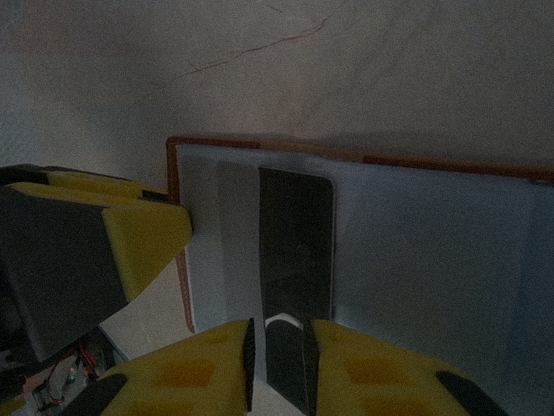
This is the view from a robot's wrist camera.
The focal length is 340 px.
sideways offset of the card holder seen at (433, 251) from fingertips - 3.8cm to the right.
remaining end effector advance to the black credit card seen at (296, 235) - 2.7cm.
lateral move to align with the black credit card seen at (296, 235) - 0.6cm to the right.
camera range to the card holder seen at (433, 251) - 8.3cm.
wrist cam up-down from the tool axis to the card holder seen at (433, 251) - 2.7cm up.
